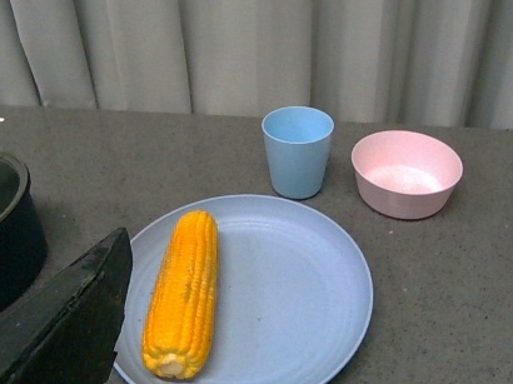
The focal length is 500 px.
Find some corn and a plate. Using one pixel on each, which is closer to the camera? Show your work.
Corn: pixel (178, 329), depth ~ 35.7 cm
Plate: pixel (294, 303), depth ~ 43.0 cm
Depths: 35.7 < 43.0
Answer: corn
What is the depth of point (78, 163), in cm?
62.4
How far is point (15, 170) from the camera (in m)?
0.47
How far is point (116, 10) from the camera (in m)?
0.65
